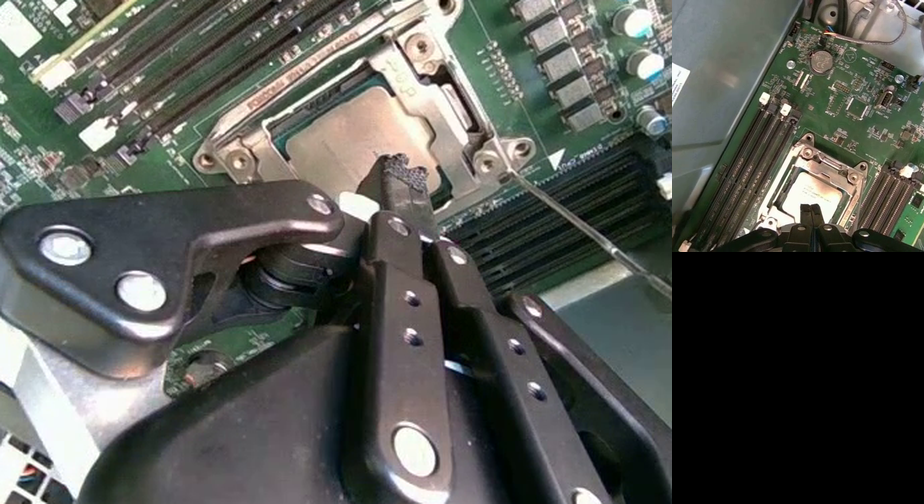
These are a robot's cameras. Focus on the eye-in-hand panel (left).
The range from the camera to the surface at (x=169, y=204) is 3.6 in.
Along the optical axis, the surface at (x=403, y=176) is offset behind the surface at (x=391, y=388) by 3.1 in.
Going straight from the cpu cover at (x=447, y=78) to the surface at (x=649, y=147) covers 2.8 in.
